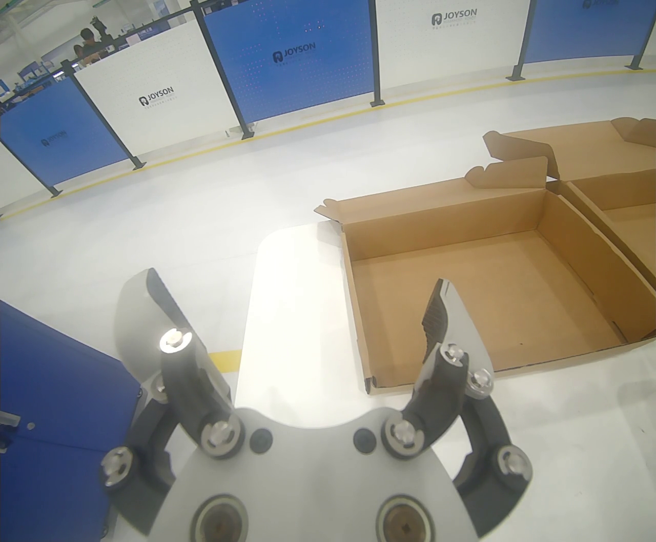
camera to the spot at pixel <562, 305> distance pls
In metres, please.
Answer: The camera is 0.29m from the spot at pixel <562, 305>.
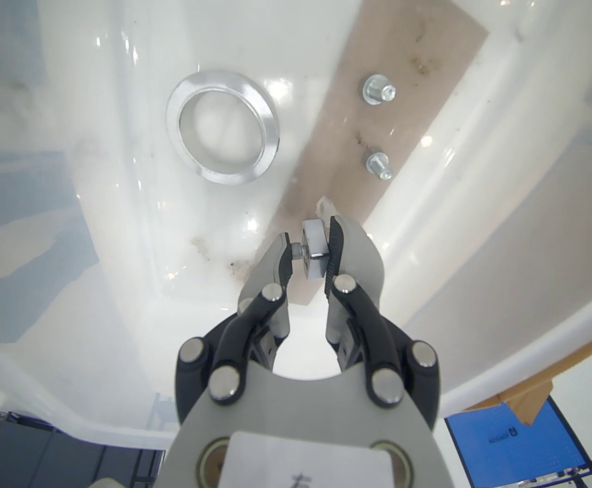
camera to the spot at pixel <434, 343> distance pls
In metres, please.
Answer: The camera is 0.21m from the spot at pixel <434, 343>.
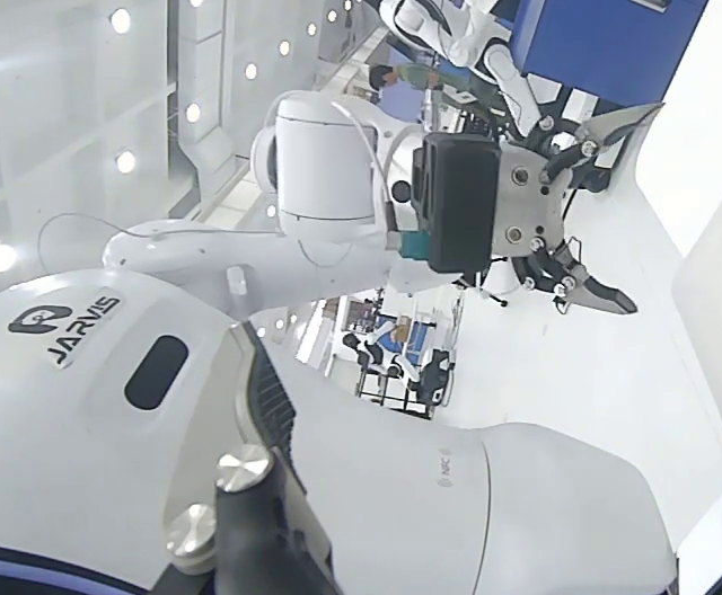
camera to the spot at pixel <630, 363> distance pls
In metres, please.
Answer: The camera is 1.93m from the spot at pixel <630, 363>.
